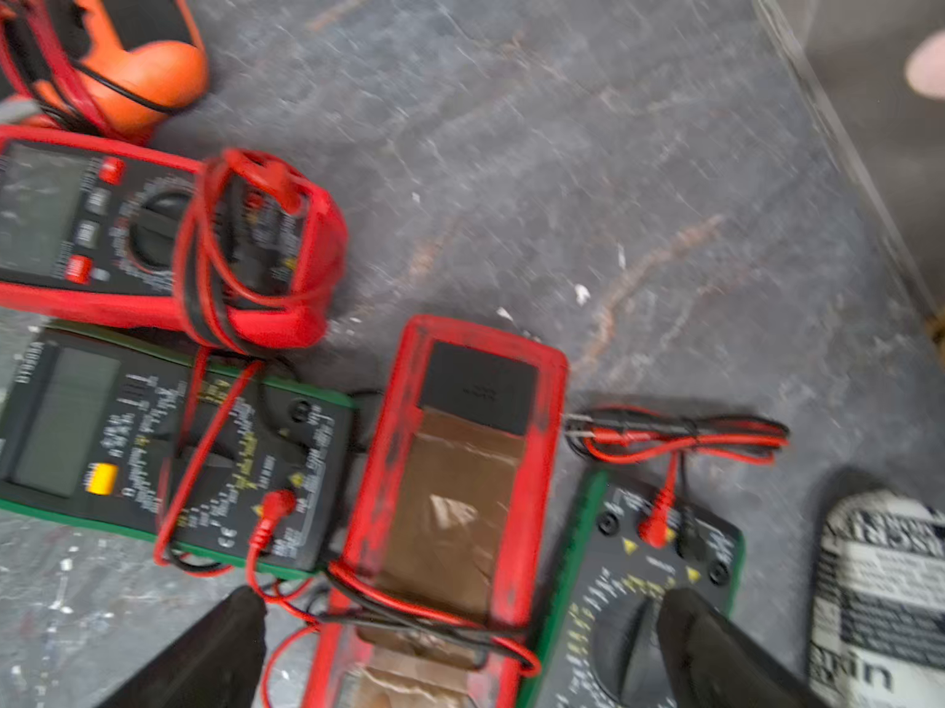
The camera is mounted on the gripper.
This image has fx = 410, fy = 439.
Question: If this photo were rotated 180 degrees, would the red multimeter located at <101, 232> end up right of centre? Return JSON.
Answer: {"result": "yes"}

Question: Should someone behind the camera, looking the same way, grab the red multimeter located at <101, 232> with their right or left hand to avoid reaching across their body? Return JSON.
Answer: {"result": "left"}

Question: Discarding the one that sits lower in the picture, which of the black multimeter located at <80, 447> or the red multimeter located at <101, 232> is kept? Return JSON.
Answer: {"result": "the red multimeter"}

